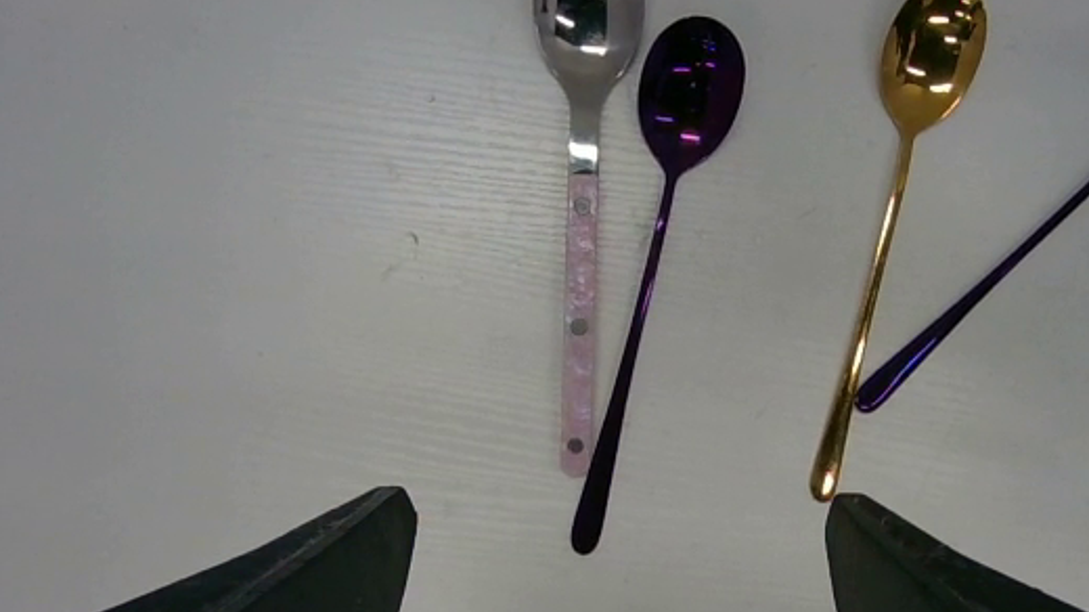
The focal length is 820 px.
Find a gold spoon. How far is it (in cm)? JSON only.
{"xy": [939, 34], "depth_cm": 30.7}
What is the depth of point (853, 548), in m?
0.133
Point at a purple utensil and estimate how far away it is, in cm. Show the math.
Pixel: (692, 82)
Edges: (575, 550), (708, 20)
Apparent size = √((708 - 575)² + (550 - 20)²) = 546 px
Physical size ≈ 20.6 cm
Depth = focal length × physical size / apparent size = 820 × 20.6 / 546 = 30.9 cm
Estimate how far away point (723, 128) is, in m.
0.311
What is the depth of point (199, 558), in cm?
31.3
